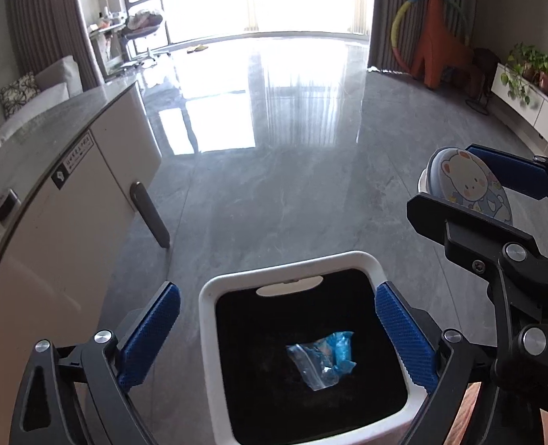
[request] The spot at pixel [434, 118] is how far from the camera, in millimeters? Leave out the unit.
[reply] 1055
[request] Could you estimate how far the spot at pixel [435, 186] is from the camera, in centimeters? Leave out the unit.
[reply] 8.2
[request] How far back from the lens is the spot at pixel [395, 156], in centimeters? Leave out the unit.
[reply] 83.4
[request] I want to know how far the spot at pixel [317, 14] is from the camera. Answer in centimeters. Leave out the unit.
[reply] 250.4
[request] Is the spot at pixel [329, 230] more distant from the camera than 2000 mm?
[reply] No
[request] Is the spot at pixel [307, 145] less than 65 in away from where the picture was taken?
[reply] Yes
